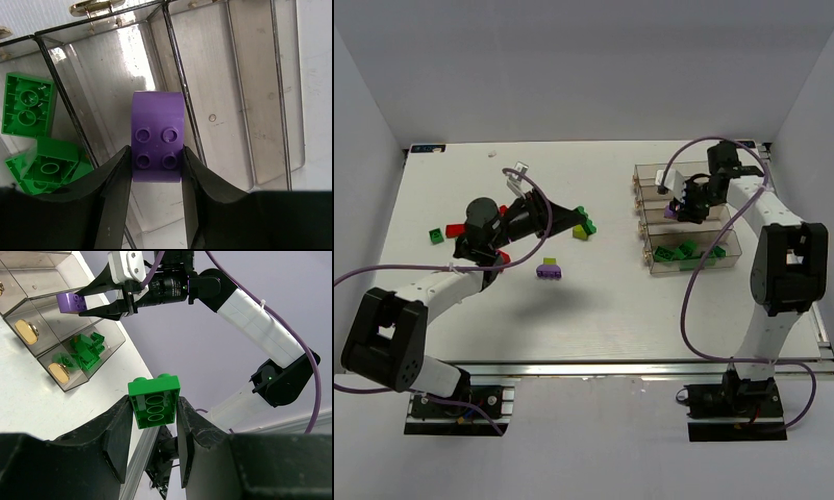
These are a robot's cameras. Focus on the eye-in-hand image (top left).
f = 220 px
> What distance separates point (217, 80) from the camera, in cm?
It's 22.7 centimetres away.
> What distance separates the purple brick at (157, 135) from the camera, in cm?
It's 13.2 centimetres away.
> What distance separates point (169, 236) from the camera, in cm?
It's 26.5 centimetres away.
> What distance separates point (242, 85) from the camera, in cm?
It's 23.3 centimetres away.
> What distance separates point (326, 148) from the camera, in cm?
It's 29.0 centimetres away.
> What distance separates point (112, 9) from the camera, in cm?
It's 15.2 centimetres away.
